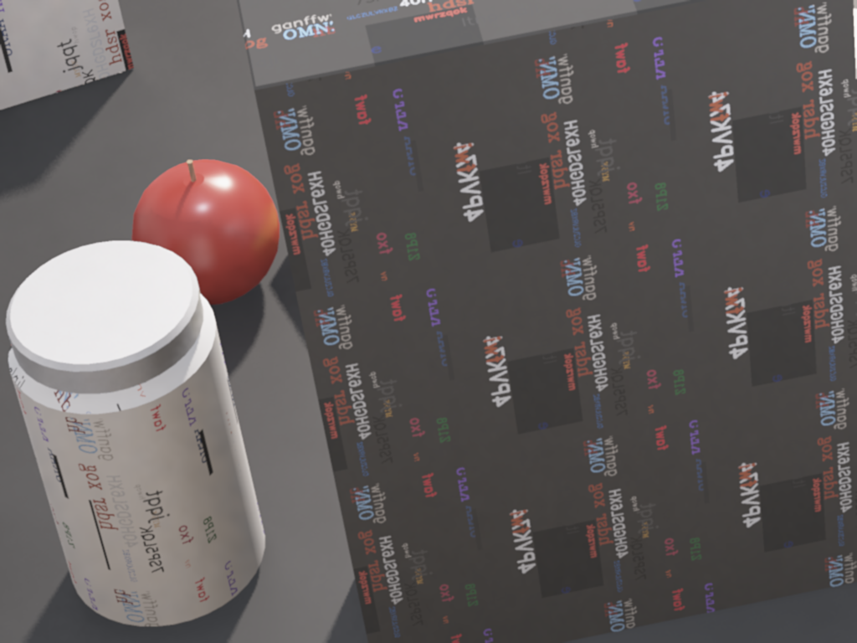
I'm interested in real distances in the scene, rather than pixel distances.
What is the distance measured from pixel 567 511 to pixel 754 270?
12.2 centimetres

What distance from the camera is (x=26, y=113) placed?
142.8 centimetres

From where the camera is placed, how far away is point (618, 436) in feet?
3.50

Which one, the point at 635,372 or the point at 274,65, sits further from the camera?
the point at 635,372

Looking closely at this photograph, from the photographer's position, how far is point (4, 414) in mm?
1270

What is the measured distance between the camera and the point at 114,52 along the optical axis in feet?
4.71

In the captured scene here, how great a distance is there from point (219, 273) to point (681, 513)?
26.7cm

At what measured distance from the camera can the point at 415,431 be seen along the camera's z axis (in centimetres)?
105.1

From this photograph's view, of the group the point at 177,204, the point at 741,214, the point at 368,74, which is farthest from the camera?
the point at 177,204

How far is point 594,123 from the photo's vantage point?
0.98 metres

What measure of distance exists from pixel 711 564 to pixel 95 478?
23.1 cm

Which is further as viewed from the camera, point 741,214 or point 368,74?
point 741,214

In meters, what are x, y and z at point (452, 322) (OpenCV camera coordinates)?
(0.008, 0.000, 1.021)

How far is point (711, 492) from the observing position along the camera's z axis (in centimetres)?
109.4

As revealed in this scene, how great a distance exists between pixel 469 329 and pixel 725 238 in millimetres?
92

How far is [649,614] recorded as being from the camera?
1131mm

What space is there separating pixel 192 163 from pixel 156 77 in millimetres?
175

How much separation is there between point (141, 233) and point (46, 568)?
16.2 centimetres

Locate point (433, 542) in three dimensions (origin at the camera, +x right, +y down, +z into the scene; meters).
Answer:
(0.002, 0.080, 1.087)

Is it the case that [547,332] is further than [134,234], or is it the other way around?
[134,234]

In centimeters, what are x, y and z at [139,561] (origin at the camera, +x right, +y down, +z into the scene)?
(-10.9, 9.1, 113.4)

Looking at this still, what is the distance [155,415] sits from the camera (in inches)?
42.91

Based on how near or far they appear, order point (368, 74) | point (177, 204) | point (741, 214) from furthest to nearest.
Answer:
point (177, 204)
point (741, 214)
point (368, 74)
